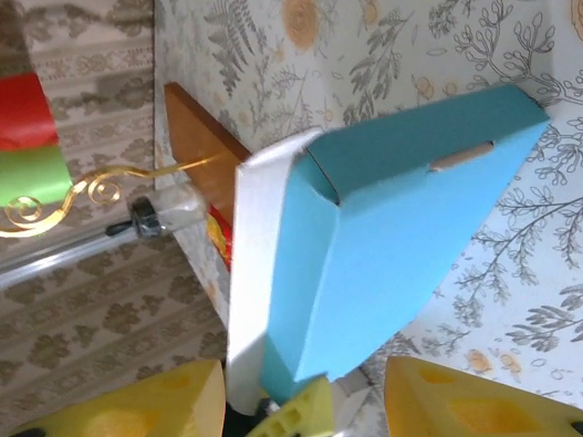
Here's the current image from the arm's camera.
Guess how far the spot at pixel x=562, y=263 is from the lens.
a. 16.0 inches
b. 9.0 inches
b.
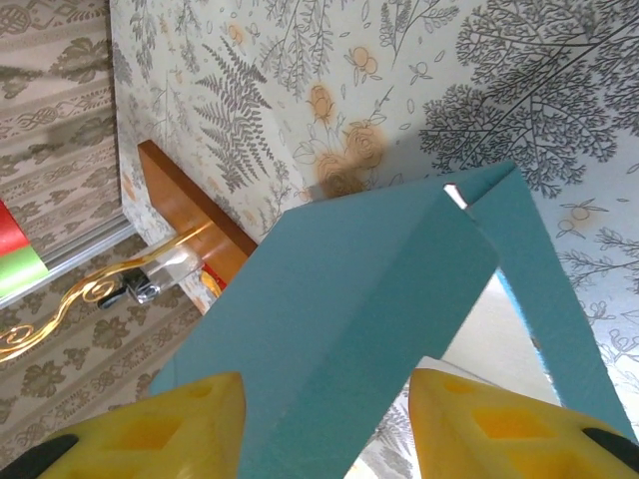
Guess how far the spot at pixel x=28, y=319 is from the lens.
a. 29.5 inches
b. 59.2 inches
a.
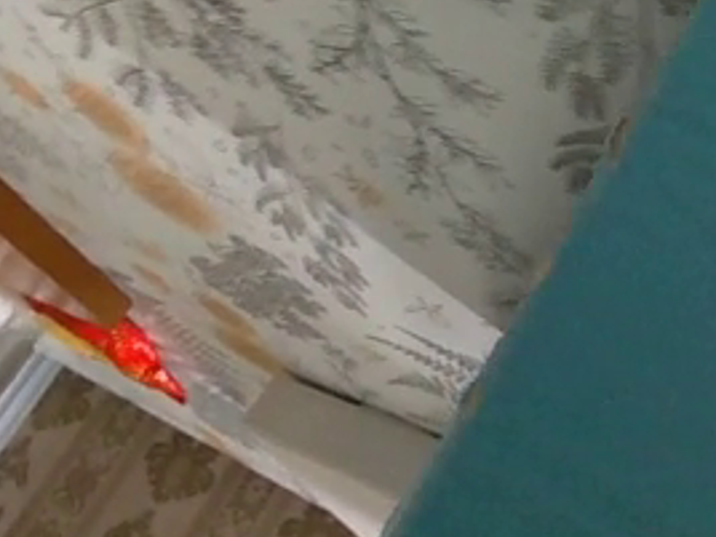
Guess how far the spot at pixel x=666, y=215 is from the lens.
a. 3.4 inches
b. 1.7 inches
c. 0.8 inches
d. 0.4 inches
a.
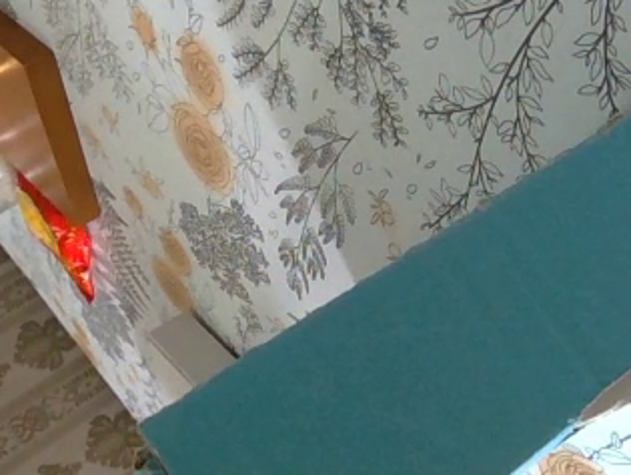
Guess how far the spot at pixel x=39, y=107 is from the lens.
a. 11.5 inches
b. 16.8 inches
b.
